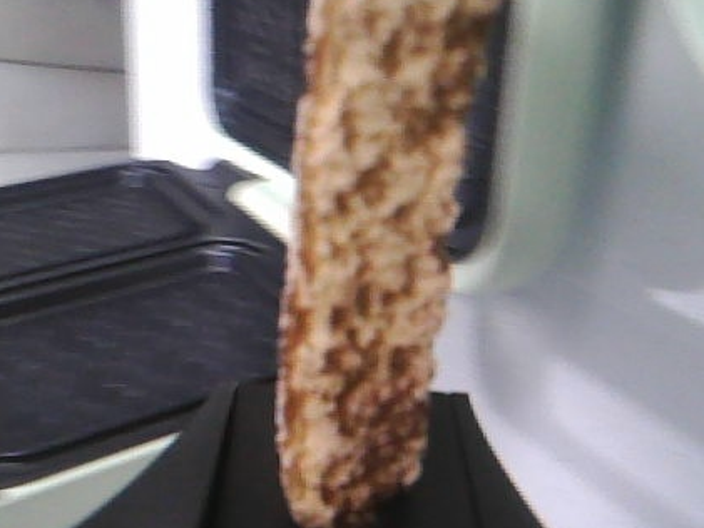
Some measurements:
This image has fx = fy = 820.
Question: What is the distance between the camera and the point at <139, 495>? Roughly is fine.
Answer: 9 centimetres.

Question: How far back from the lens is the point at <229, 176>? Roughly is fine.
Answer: 42 centimetres.

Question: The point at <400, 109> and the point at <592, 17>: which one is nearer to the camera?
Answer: The point at <400, 109>.

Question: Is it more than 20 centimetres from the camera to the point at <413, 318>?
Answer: No.

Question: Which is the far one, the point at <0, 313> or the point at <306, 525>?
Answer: The point at <0, 313>.

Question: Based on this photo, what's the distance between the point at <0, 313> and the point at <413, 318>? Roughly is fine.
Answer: 25 centimetres.

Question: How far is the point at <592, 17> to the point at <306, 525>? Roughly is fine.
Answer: 20 centimetres.

